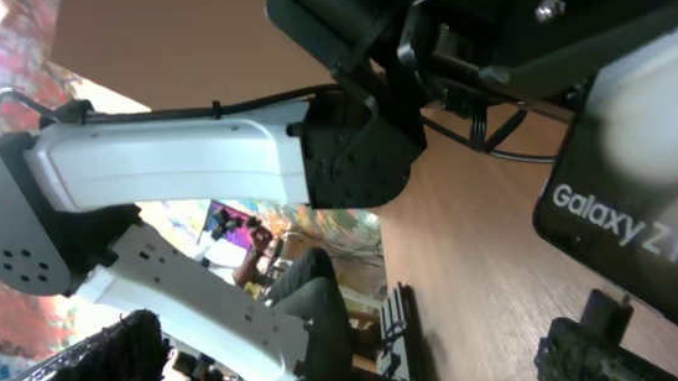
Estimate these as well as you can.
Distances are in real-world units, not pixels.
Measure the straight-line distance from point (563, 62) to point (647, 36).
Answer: 0.020 meters
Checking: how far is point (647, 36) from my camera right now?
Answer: 0.095 meters
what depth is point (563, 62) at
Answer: 0.111 meters
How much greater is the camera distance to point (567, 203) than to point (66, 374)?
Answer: 0.045 meters
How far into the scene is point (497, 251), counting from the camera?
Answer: 0.427 meters
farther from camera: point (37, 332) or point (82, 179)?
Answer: Point (37, 332)
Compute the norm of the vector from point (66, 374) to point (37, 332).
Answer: 3.181 meters
